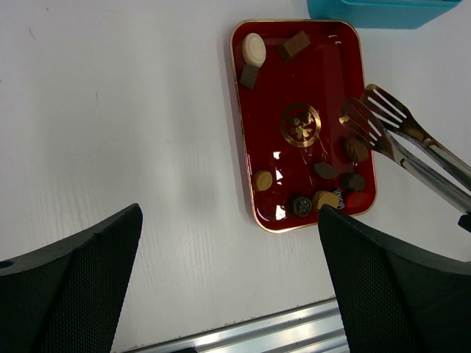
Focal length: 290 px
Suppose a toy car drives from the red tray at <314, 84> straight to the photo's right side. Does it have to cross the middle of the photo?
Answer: no
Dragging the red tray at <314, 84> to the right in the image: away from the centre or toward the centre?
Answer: away from the centre
